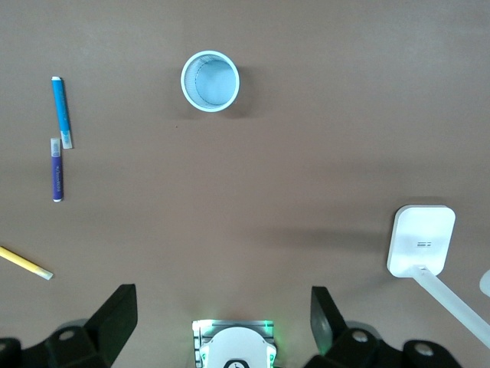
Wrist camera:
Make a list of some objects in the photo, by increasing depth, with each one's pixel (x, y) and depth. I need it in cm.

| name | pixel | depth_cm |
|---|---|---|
| light blue cup | [210, 80] | 53.8 |
| blue marker | [58, 88] | 53.9 |
| purple marker | [55, 142] | 57.6 |
| white desk lamp | [422, 234] | 61.6 |
| yellow marker | [4, 253] | 65.3 |

